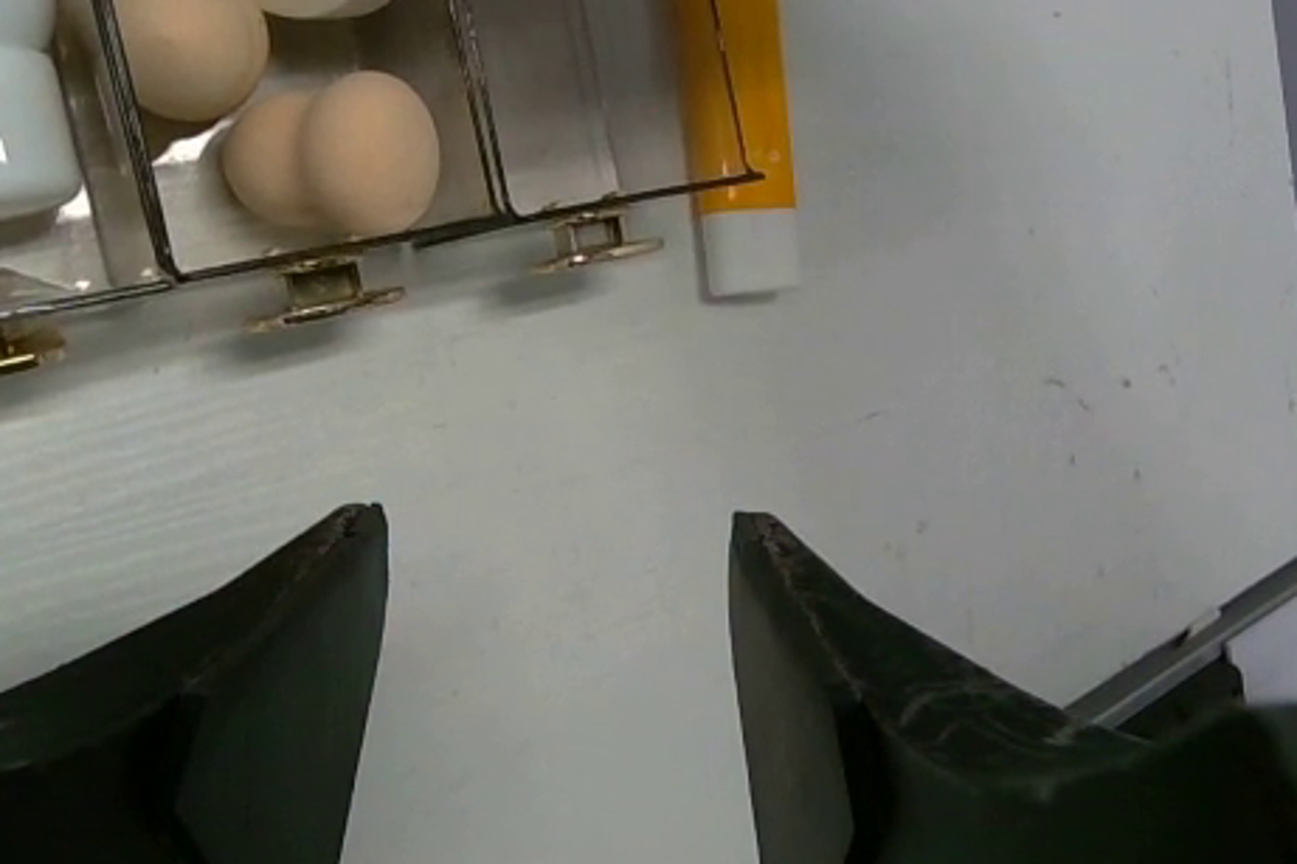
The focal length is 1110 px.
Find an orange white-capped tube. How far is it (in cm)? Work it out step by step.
Location: (746, 229)
Endpoints: (684, 124), (788, 114)
Span in pixels = sqrt((788 - 684)^2 + (124 - 114)^2) = 104 px
Physical span: about 3.6 cm
Depth = focal length * physical span / span in pixels = 1110 * 3.6 / 104 = 38.4 cm
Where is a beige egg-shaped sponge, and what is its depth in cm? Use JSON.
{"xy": [192, 21], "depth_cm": 23.8}
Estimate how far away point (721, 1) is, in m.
0.365
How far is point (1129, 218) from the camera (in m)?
0.510
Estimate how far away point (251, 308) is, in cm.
29.4
